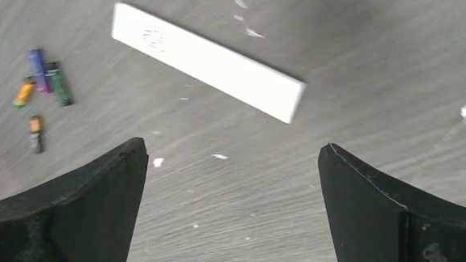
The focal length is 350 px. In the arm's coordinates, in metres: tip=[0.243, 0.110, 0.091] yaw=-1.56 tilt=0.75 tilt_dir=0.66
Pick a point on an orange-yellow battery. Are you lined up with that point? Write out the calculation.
Orange-yellow battery: at (28, 86)
Going straight down, the gripper lands at: (301, 102)
Error right in the picture ≈ -0.275 m
Error up in the picture ≈ -0.020 m, ignoring height (the point only appears above the landing spot because of the viewpoint)
Picture right, in the arm's axes = (cos(yaw), sin(yaw)) = (cos(-1.56), sin(-1.56)) = (0.011, -1.000)
Picture up, in the arm's axes = (-sin(yaw), cos(yaw)) = (1.000, 0.011)
Move = error right * picture right + error up * picture up = -0.275 * (0.011, -1.000) + (-0.020) * (1.000, 0.011) = (-0.023, 0.275) m
Target = tip + move = (0.243, 0.110) + (-0.023, 0.275) = (0.220, 0.385) m
Length of the move = sqrt((-0.023)^2 + 0.275^2) = 0.276 m
Lined up (within 0.02 m)? 0.276 >= 0.02, so no
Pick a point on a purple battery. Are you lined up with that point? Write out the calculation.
Purple battery: at (36, 57)
Going straight down, the gripper lands at: (301, 102)
Error right in the picture ≈ -0.254 m
Error up in the picture ≈ 0.011 m
Picture right, in the arm's axes = (cos(yaw), sin(yaw)) = (cos(-1.56), sin(-1.56)) = (0.011, -1.000)
Picture up, in the arm's axes = (-sin(yaw), cos(yaw)) = (1.000, 0.011)
Move = error right * picture right + error up * picture up = -0.254 * (0.011, -1.000) + 0.011 * (1.000, 0.011) = (0.008, 0.254) m
Target = tip + move = (0.243, 0.110) + (0.008, 0.254) = (0.251, 0.364) m
Length of the move = sqrt(0.008^2 + 0.254^2) = 0.254 m
Lined up (within 0.02 m)? 0.254 >= 0.02, so no
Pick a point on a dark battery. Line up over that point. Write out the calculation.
Dark battery: at (54, 73)
Going straight down, the gripper lands at: (301, 102)
Error right in the picture ≈ -0.232 m
Error up in the picture ≈ -0.003 m
Picture right, in the arm's axes = (cos(yaw), sin(yaw)) = (cos(-1.56), sin(-1.56)) = (0.011, -1.000)
Picture up, in the arm's axes = (-sin(yaw), cos(yaw)) = (1.000, 0.011)
Move = error right * picture right + error up * picture up = -0.232 * (0.011, -1.000) + (-0.003) * (1.000, 0.011) = (-0.006, 0.232) m
Target = tip + move = (0.243, 0.110) + (-0.006, 0.232) = (0.237, 0.342) m
Length of the move = sqrt((-0.006)^2 + 0.232^2) = 0.232 m
Already lined up (within 0.02 m)? 0.232 >= 0.02, so no
